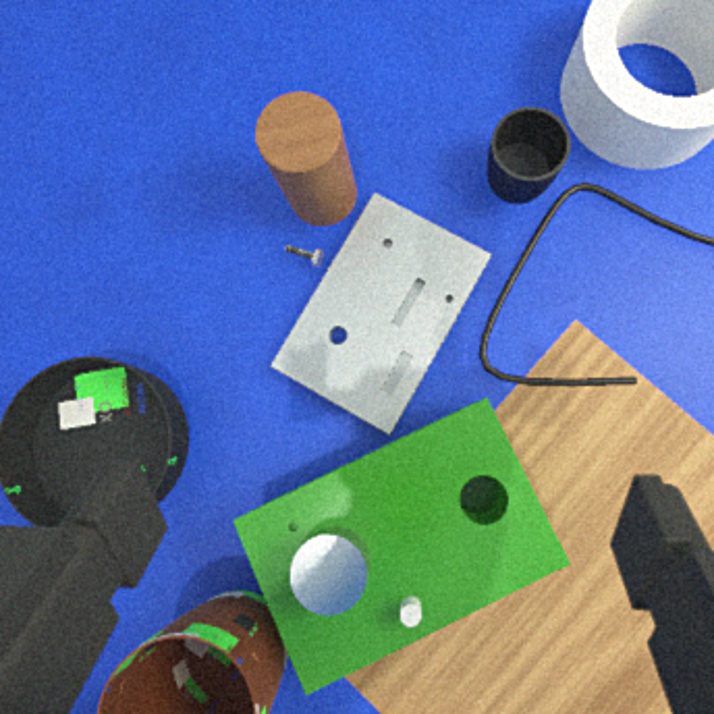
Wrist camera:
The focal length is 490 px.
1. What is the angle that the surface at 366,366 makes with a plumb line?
90°
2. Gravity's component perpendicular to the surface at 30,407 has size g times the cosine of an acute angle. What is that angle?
85°
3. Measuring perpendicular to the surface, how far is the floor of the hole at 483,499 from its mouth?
3.4 cm
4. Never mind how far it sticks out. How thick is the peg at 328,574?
3.8 cm
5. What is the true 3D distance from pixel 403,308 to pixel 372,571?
16.3 cm
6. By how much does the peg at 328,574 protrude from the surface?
2.1 cm
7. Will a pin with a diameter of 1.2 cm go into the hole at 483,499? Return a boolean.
true
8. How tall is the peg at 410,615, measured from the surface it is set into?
1.2 cm
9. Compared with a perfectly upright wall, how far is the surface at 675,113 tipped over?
90°
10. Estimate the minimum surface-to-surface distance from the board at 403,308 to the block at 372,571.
0.4 cm
